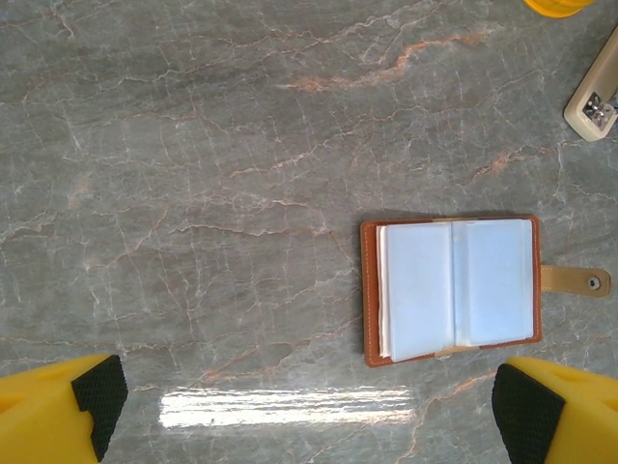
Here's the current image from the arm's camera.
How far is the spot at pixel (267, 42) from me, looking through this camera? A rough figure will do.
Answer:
0.26 metres
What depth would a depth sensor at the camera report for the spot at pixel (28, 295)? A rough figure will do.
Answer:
0.23 metres
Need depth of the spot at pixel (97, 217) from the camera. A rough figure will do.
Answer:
0.23 metres
